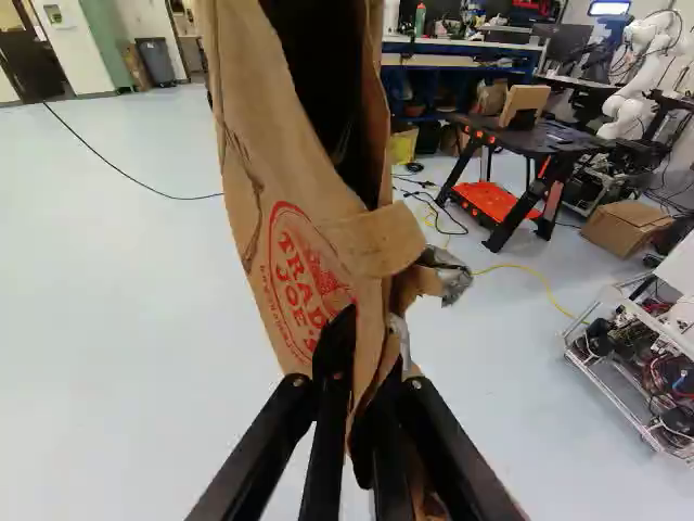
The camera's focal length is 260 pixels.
- distance camera to the point at (495, 305): 1.30 metres.
- the point at (141, 26) distance from lens: 5.80 metres.
- the point at (624, 121) camera distance: 1.55 metres.
- estimated 3D distance, the point at (145, 126) to the point at (427, 157): 4.18 metres.
- depth diff the point at (145, 126) - the point at (446, 385): 2.83 metres.
